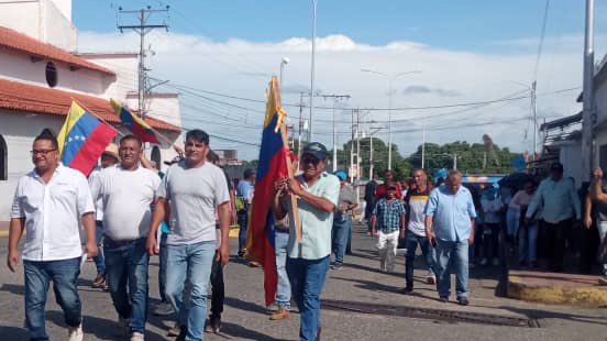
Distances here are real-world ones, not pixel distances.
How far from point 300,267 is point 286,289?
7.32 ft

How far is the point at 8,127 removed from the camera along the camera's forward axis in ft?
103

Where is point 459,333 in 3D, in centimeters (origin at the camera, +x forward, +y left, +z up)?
(873, -154, -163)

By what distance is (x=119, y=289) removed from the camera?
742 cm

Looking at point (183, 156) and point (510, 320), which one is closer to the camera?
point (183, 156)

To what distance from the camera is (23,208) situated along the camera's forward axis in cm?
656

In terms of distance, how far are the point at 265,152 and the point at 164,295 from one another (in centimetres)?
166

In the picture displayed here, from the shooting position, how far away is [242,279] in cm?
1242

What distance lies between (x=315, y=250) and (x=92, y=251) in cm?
179

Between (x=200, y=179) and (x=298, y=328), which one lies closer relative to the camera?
(x=200, y=179)

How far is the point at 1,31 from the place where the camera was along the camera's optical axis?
38.9m

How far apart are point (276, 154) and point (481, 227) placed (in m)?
10.2

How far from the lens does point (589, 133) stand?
1545 cm

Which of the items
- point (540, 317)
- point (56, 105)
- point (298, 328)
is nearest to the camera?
point (298, 328)

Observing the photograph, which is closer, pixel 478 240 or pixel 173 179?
pixel 173 179

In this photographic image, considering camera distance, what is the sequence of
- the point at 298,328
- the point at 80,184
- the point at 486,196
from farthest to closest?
the point at 486,196, the point at 298,328, the point at 80,184

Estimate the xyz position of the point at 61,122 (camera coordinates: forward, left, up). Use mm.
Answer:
(34795, 9845, 1949)

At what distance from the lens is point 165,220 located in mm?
7184

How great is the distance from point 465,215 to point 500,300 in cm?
150

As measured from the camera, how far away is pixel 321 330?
848 cm

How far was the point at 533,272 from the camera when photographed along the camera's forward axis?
13.6 m

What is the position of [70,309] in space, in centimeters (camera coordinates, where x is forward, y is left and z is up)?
(679, 186, -111)

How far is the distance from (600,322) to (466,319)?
58.8 inches
